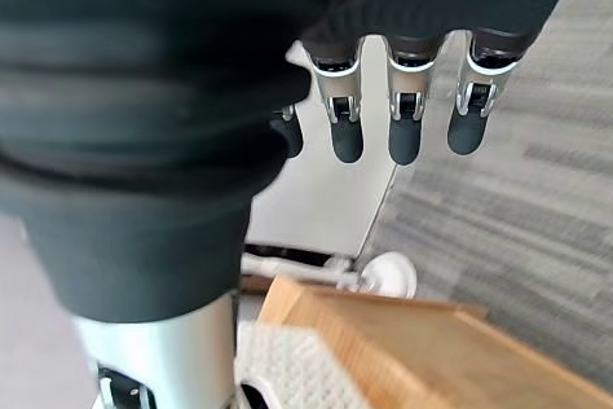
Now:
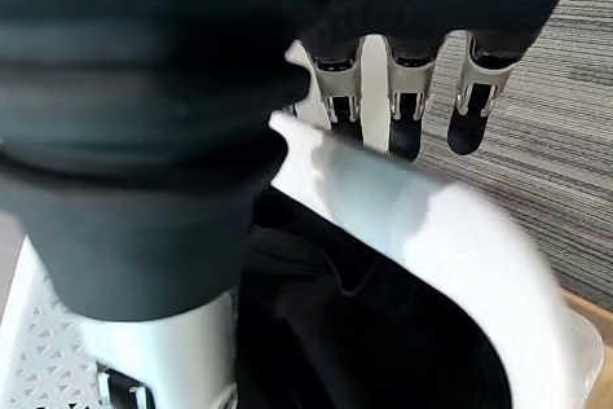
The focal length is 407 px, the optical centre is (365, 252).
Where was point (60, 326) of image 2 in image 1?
hidden
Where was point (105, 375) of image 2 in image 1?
on the gripper
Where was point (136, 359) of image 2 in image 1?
on the gripper
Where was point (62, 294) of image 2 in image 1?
on the gripper
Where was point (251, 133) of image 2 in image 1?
on the gripper
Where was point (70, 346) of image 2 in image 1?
out of view
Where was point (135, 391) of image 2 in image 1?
on the gripper
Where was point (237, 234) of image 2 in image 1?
on the gripper
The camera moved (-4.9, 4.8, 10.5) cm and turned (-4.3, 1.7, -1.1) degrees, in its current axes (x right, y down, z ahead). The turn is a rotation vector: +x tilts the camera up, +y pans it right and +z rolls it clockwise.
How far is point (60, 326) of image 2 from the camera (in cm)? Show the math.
Same point in image 1: hidden, so can't triangulate
Depth by eye ~ 22.2 cm
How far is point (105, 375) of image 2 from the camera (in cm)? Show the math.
Same point in image 1: it moves with the camera, so can't triangulate
Depth by eye ~ 7.3 cm
